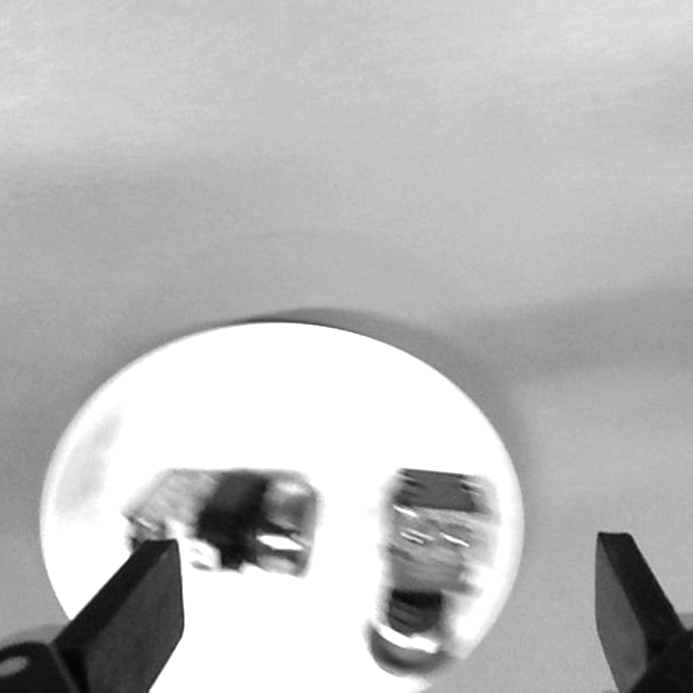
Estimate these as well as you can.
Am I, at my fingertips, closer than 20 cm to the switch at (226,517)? yes
